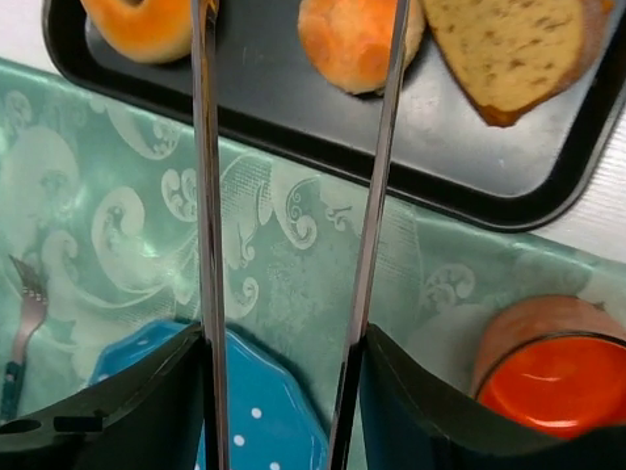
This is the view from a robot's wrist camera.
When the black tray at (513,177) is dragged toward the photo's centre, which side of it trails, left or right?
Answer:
right
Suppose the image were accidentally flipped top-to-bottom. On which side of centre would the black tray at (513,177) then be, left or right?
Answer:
right
